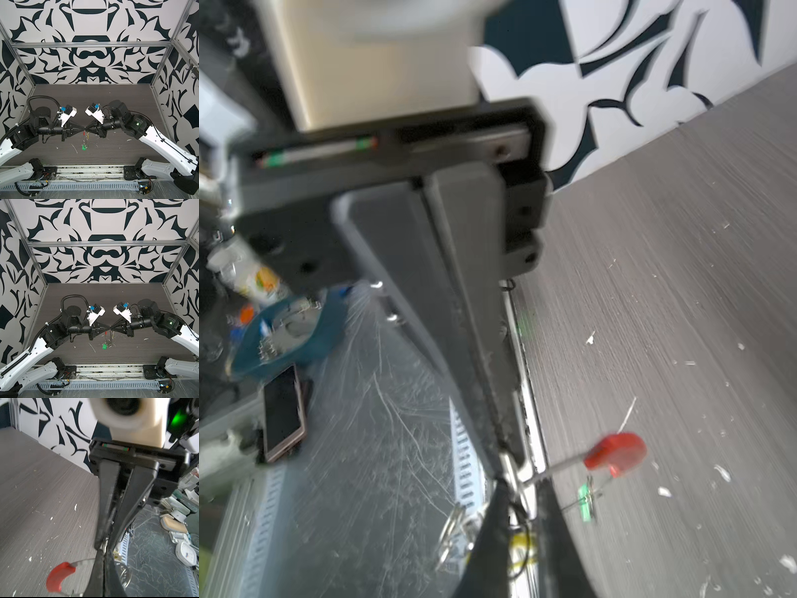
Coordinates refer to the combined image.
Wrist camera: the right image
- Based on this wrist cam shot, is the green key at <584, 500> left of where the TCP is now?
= no
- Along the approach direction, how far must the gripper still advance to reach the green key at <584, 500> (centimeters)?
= 17.9
